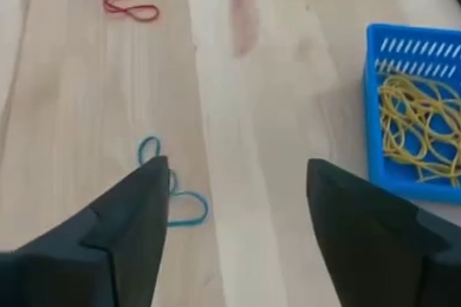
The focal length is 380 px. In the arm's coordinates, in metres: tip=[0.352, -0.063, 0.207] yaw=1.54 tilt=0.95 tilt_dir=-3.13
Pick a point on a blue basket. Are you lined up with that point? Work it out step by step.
Blue basket: pixel (458, 58)
Spot straight below the gripper: (234, 293)
Offset right in the picture ≈ 0.211 m
Offset up in the picture ≈ 0.189 m
Picture right, in the arm's axes = (cos(yaw), sin(yaw)) = (cos(1.54), sin(1.54)) = (0.031, 1.000)
Picture up, in the arm's axes = (-sin(yaw), cos(yaw)) = (-1.000, 0.031)
Move = offset right · picture right + offset up · picture up = 0.211 · (0.031, 1.000) + 0.189 · (-1.000, 0.031) = (-0.182, 0.217) m
Goal = tip + move = (0.352, -0.063) + (-0.182, 0.217) = (0.170, 0.154) m
Length of the move = √((-0.182)² + 0.217²) = 0.283 m
Lined up (within 0.02 m)? 0.283 ≥ 0.02, so no
